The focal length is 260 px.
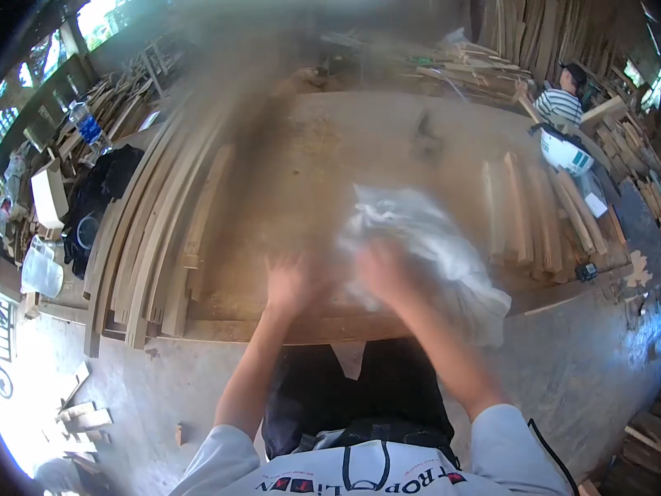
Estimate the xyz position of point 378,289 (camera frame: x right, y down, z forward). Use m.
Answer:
(0.083, 0.072, 0.435)

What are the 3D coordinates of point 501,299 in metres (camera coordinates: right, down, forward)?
(0.322, 0.098, 0.398)

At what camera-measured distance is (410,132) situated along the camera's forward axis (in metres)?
0.651

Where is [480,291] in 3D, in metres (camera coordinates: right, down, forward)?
(0.274, 0.080, 0.405)

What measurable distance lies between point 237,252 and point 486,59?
2769mm

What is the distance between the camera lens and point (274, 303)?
43.0cm

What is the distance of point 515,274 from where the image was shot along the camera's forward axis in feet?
1.551

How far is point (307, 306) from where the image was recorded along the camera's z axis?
462mm

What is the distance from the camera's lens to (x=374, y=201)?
532 millimetres

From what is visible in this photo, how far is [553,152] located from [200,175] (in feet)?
3.372

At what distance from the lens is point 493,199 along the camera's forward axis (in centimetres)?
52.8

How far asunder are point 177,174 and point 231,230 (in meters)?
0.211

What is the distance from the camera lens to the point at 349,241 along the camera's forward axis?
48.4cm

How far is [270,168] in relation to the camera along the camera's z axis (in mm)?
611

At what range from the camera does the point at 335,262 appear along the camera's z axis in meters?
0.483

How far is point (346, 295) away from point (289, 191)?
0.890 feet
